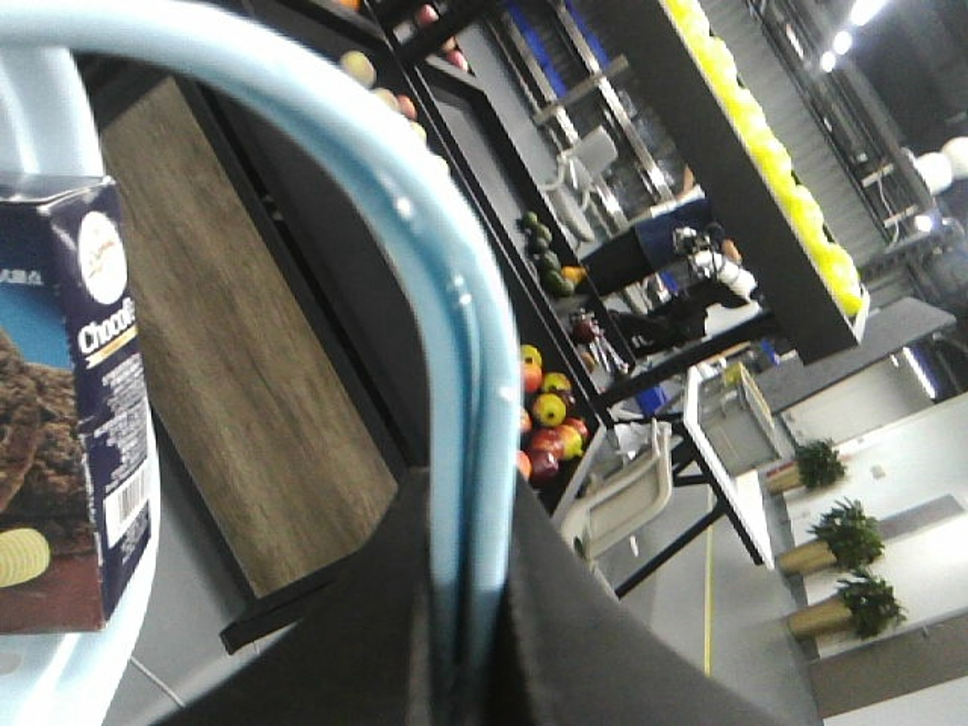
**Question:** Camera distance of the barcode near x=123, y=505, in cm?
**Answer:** About 21.6 centimeters.

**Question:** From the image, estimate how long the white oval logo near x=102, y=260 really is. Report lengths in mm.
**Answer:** About 24 millimeters.

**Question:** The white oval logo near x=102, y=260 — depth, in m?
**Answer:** About 0.196 meters.

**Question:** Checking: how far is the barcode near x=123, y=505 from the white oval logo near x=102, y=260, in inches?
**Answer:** About 2.8 inches.

